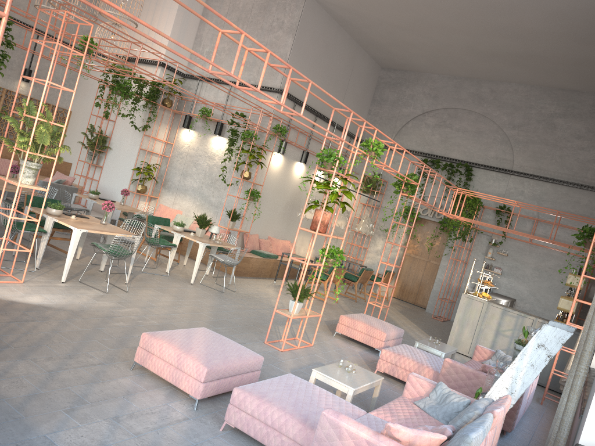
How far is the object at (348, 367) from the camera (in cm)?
576.9
